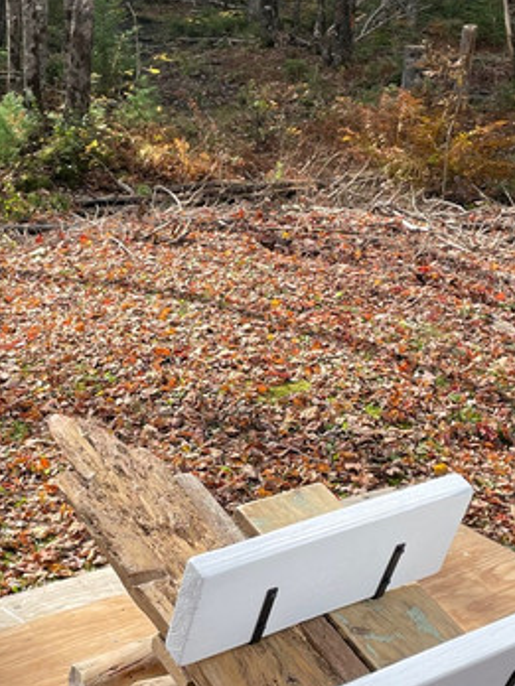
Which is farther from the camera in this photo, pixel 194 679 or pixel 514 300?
pixel 514 300

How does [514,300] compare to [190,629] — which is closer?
[190,629]

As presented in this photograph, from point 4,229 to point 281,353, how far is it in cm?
501

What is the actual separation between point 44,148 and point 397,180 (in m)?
4.52

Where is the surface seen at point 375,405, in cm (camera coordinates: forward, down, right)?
(645, 41, 76)

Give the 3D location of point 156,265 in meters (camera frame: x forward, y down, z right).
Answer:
(9.25, -0.71, -0.95)

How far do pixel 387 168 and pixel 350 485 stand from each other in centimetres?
825

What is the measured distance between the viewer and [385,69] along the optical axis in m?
21.0

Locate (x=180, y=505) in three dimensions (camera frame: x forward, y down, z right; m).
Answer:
(2.27, 0.38, -0.18)

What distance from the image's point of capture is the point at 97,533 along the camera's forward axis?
2.09 m

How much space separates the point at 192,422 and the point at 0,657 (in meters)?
3.99

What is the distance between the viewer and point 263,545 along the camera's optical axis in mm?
1783

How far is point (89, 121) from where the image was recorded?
13.7 m

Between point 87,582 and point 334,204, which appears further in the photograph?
point 334,204

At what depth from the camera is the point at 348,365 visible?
22.8 feet

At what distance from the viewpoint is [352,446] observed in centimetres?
597

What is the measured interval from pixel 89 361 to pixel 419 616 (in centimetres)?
521

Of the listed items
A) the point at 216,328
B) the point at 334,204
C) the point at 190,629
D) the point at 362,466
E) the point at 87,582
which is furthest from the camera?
the point at 334,204

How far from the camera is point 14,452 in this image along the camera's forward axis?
234 inches

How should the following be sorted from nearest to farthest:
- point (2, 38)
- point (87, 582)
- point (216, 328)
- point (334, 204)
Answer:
point (87, 582), point (216, 328), point (334, 204), point (2, 38)

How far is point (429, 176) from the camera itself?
13024 mm

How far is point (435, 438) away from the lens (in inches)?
242

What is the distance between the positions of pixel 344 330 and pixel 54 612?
212 inches
